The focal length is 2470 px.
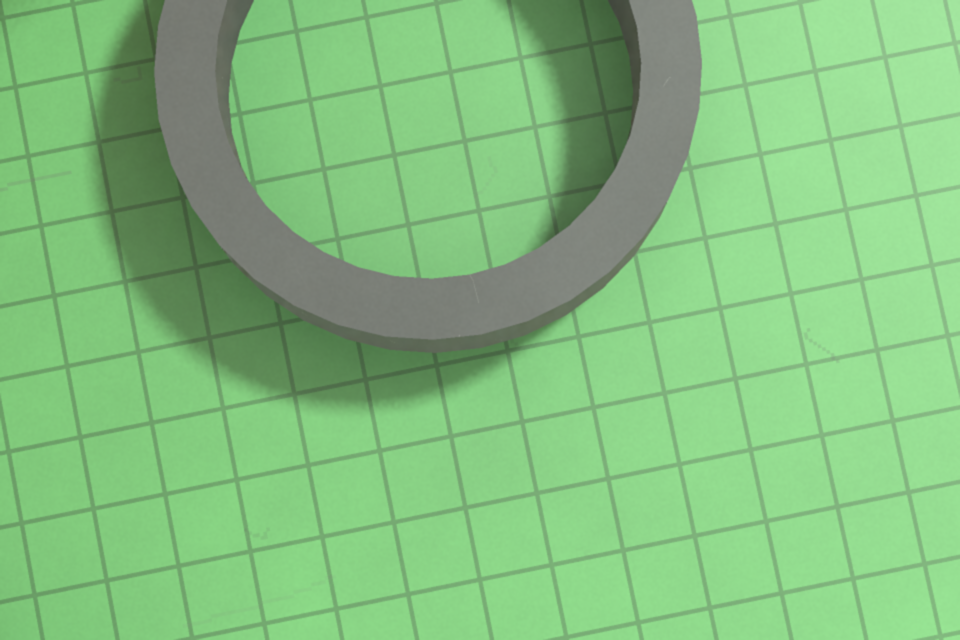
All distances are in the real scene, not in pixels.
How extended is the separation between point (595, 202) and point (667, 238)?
2.8 cm

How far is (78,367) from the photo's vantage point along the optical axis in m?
0.458

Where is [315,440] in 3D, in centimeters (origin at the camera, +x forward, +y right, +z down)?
(45.7, -3.0, 2.2)

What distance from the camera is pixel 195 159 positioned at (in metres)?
0.438

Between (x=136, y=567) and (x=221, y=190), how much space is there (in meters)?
0.073

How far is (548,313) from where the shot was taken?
0.440 meters

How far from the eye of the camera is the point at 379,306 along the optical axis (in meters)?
0.435

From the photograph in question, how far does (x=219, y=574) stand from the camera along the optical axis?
1.490 feet

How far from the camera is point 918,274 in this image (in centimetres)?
46.0

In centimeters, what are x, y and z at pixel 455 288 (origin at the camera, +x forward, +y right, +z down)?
(43.6, -0.4, -0.6)

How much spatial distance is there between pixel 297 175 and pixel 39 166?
48mm

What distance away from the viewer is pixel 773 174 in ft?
1.517

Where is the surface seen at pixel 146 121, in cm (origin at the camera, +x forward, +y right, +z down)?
(46.4, -6.3, -3.7)

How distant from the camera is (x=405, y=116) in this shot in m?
0.464

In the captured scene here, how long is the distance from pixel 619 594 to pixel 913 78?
0.111 meters

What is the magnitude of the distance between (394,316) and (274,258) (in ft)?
0.077

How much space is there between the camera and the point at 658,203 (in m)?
0.437

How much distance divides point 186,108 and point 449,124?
5.2 cm
